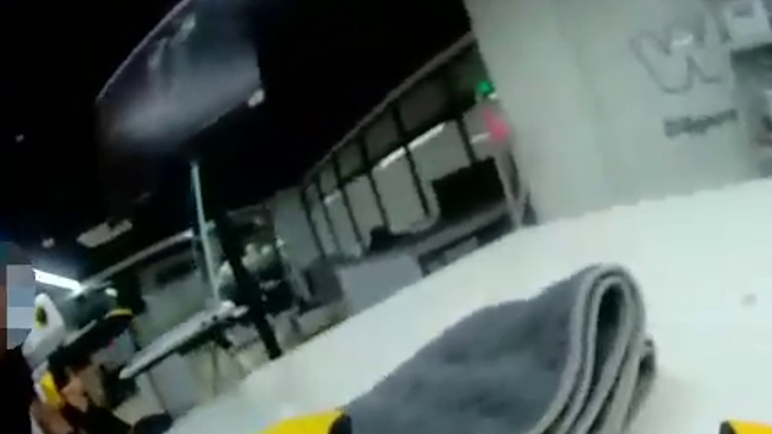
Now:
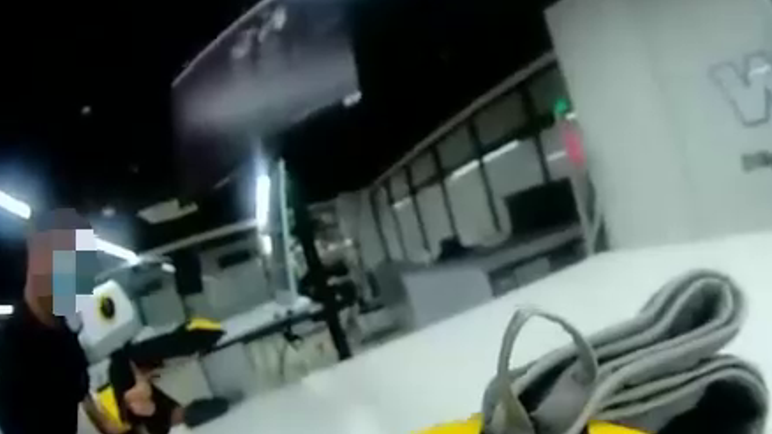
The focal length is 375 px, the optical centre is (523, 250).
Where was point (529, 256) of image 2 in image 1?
[458, 237]
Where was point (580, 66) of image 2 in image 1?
[499, 46]
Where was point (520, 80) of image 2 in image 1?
[439, 64]
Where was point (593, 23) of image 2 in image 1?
[510, 2]
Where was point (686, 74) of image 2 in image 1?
[606, 47]
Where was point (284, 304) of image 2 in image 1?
[210, 311]
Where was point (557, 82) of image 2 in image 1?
[477, 63]
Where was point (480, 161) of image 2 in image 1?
[406, 148]
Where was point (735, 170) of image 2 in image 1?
[658, 136]
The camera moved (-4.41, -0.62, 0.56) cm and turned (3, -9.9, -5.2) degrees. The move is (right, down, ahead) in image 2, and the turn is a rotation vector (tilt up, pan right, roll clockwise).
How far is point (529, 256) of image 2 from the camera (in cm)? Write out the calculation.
Same point in image 1: (458, 237)
Lens distortion: small
With the camera's turn undone = (458, 237) rotated by (-3, 9.9, 5.2) degrees = (524, 254)
Parallax in x = 524 − 529 = -5 px, too small to triangulate
Depth by eye ≈ 249.0 cm
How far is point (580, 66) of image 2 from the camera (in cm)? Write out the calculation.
Same point in image 1: (499, 46)
Lens distortion: too large to triangulate
Depth by eye ≈ 256.5 cm
